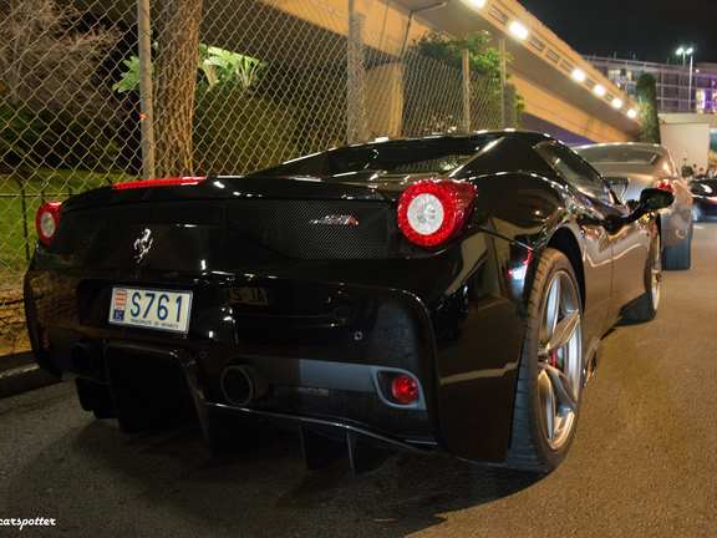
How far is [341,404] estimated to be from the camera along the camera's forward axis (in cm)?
195

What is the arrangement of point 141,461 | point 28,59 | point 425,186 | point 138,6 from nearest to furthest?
point 425,186
point 141,461
point 138,6
point 28,59

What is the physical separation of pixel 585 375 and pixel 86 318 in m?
2.08

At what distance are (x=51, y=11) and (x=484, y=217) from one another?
8.00 m

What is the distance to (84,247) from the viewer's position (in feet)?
8.02

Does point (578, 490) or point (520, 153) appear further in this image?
point (520, 153)

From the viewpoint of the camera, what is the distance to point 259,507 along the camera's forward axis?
218 cm

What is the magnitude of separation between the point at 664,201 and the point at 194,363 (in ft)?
9.54

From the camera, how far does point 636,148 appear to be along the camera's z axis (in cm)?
778

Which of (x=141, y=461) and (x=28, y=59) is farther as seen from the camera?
(x=28, y=59)

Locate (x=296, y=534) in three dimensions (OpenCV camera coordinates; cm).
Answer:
(-19, 80, 202)

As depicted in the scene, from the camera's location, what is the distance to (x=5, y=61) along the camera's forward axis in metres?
5.95

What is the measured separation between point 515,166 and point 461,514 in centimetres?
133

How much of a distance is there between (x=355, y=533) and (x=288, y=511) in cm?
26

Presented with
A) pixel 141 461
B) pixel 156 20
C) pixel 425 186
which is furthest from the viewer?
pixel 156 20

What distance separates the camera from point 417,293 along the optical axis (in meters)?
1.87

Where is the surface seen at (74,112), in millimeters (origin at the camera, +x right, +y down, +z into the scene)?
(-3286, -1805, 7752)

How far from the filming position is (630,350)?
4.12 metres

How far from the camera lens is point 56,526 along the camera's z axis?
6.89ft

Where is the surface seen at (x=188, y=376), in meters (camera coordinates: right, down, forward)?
(-0.53, 0.33, 2.07)

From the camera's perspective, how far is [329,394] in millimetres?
1954

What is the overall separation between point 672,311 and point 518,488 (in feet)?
11.9

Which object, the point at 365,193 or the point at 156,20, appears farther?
the point at 156,20
